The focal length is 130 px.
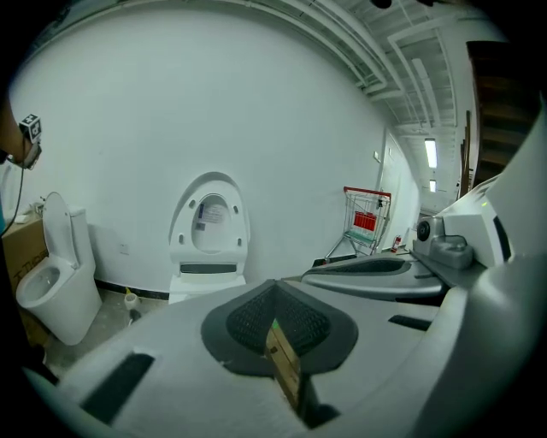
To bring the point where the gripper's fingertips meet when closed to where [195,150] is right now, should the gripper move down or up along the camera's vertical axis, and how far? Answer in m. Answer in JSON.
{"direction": "up", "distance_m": 0.444}

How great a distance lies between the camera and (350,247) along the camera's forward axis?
59.21 inches

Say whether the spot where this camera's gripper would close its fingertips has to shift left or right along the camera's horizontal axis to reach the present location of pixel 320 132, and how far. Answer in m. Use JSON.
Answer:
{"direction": "right", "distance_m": 0.380}

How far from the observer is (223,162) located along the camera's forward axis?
28.24 inches

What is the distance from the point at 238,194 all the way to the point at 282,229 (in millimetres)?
445

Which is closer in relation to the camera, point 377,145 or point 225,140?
point 225,140

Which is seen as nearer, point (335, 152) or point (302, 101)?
point (302, 101)

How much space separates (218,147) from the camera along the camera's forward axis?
0.68 m

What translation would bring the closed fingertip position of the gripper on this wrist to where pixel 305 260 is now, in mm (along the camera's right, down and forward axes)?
(303, 372, 1112)

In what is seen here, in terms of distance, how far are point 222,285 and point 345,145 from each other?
1536 millimetres

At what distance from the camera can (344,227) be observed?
1.35 meters

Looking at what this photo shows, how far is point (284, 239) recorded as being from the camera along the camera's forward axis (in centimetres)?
104.4

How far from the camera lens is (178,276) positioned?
0.54 m

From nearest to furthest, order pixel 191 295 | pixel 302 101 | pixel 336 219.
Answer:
pixel 191 295 < pixel 302 101 < pixel 336 219

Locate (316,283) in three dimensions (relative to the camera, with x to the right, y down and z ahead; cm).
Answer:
(2.9, 4.5, 7.9)

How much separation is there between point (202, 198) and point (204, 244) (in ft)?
0.83

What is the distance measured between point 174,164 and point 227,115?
1.425ft

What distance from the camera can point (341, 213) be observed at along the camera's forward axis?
1.27 metres

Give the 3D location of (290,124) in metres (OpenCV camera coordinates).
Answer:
(0.119, -0.684, 0.829)

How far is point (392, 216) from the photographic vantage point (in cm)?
202.8

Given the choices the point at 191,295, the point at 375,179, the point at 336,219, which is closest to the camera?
the point at 191,295

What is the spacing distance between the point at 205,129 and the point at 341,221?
1433 millimetres

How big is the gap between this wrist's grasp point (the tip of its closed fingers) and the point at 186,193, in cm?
69.0

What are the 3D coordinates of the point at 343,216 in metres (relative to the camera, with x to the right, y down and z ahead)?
(0.743, -0.015, 1.294)

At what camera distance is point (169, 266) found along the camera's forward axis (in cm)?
71.9

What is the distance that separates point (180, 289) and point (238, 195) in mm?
599
